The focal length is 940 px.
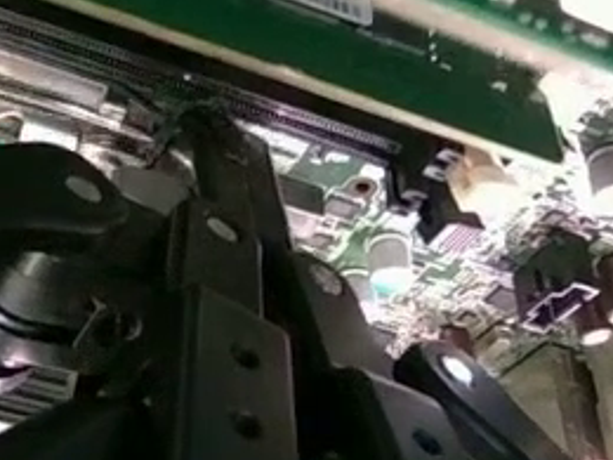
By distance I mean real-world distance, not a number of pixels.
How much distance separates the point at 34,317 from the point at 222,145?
47mm

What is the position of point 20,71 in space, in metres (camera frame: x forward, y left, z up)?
(0.141, 0.045, 0.025)

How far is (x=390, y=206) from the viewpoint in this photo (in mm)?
152

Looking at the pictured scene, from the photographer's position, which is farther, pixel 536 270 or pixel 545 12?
pixel 536 270

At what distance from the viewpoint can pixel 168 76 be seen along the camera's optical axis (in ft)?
0.465

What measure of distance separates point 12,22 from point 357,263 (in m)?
0.083

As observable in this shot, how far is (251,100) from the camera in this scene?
0.478 feet

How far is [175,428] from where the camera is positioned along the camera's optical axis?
0.079m

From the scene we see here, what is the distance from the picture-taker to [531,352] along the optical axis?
0.211 m

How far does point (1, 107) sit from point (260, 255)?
0.054 metres

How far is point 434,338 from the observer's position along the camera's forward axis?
0.207 m

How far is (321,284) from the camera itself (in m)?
0.130

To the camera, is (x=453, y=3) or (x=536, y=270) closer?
(x=453, y=3)

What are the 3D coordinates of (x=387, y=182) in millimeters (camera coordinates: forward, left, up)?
(154, -12, 8)

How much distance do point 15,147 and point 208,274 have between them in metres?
0.029

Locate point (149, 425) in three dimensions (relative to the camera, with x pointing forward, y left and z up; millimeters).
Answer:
(85, 14, -18)

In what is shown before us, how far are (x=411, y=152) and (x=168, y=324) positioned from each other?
67mm

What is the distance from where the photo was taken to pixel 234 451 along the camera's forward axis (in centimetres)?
8.0

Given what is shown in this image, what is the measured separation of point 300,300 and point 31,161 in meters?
0.038

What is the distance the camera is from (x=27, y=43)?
13.6 cm
